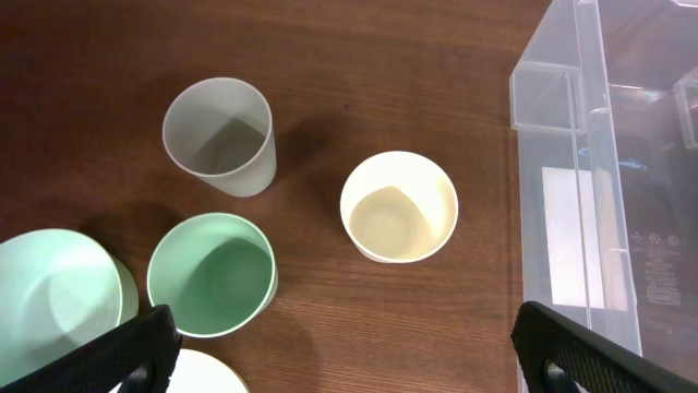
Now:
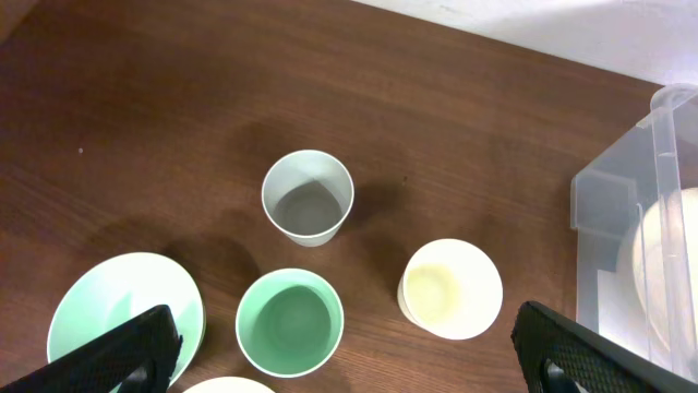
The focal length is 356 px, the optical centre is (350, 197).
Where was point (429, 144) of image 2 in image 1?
[369, 66]
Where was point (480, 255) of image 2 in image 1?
[427, 165]
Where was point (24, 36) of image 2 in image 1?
out of view
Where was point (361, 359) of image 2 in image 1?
[320, 309]
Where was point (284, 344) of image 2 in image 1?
[230, 307]
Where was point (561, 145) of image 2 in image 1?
[516, 45]
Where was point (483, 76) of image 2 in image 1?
out of view
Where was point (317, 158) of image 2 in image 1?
[229, 88]
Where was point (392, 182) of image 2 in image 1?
[332, 114]
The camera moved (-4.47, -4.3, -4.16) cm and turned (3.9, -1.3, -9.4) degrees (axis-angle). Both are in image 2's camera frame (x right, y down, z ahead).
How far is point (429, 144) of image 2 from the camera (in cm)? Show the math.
In image 1: (369, 66)
Lens distortion: small
Without the rotation = (369, 66) rotated by (-3.9, 1.3, 9.4) degrees = (395, 98)
Disparity in y = 98 - 144 = -46 px
Pixels from centre = 98 - 197 = -99 px
Depth = (focal length × move down - pixels from centre × move ahead) / disparity = (356 × (-4.3) - (-99) × (-4.16)) / (-46) = (-1530.8 - 411.84) / (-46) = -1942.64 / (-46) = 42.2 cm
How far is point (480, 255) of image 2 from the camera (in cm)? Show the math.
In image 1: (427, 165)
Lens distortion: small
Without the rotation = (427, 165) rotated by (-3.9, 1.3, 9.4) degrees = (437, 203)
Disparity in y = 203 - 255 = -52 px
Pixels from centre = 203 - 197 = 6 px
Depth = (focal length × move down - pixels from centre × move ahead) / disparity = (356 × (-4.3) - 6 × (-4.16)) / (-52) = (-1530.8 - (-24.96)) / (-52) = -1505.84 / (-52) = 29.0 cm
